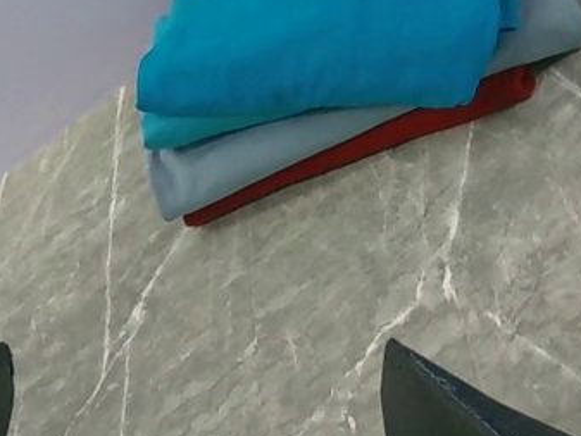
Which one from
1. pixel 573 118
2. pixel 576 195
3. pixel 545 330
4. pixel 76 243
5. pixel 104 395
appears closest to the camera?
pixel 545 330

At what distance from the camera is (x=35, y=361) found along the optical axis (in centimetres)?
48.9

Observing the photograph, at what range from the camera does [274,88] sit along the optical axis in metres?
0.40

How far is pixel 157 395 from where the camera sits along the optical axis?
42.0cm

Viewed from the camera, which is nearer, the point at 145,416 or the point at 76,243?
the point at 145,416

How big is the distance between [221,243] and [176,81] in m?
0.12

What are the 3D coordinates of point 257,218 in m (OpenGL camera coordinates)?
(-0.024, -0.001, -0.471)

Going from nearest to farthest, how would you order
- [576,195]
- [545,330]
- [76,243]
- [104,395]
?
1. [545,330]
2. [576,195]
3. [104,395]
4. [76,243]

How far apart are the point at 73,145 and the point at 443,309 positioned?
1.346ft

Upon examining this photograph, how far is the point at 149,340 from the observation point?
0.45m

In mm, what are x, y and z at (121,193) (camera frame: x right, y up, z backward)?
(-142, 20, -558)

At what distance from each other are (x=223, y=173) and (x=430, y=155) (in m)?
0.13

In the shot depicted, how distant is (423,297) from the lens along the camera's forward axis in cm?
38.0

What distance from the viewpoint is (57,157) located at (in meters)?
0.64

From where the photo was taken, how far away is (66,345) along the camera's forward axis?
1.586ft

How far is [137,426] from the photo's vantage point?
1.355ft

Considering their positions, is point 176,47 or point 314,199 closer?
point 176,47

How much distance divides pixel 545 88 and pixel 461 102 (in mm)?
67

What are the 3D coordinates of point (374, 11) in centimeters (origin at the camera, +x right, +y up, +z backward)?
(4.5, 11.2, -38.6)

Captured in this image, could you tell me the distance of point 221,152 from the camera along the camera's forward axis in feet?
1.45

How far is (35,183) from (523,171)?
0.44 meters

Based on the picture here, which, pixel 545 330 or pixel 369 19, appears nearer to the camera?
pixel 545 330

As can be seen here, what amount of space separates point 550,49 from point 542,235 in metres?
0.12
